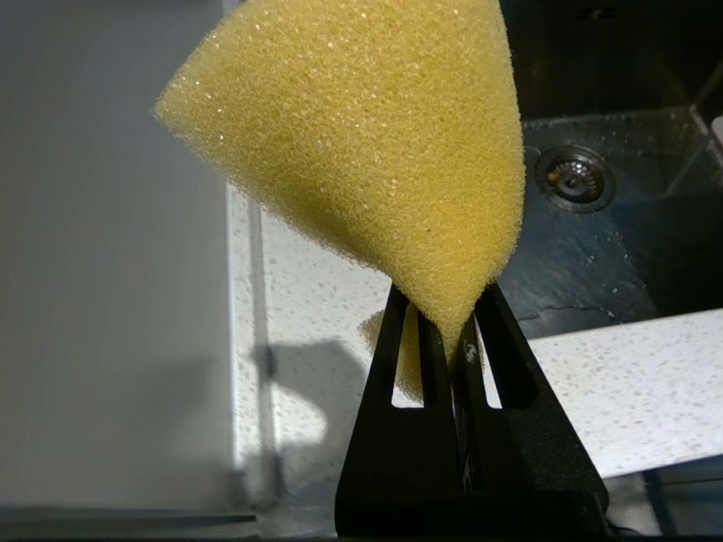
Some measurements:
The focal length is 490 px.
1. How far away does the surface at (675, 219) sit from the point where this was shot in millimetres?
651 mm.
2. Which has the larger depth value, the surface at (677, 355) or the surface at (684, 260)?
The surface at (684, 260).
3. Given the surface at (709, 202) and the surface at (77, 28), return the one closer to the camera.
The surface at (77, 28).
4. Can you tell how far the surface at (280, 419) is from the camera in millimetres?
341 mm.
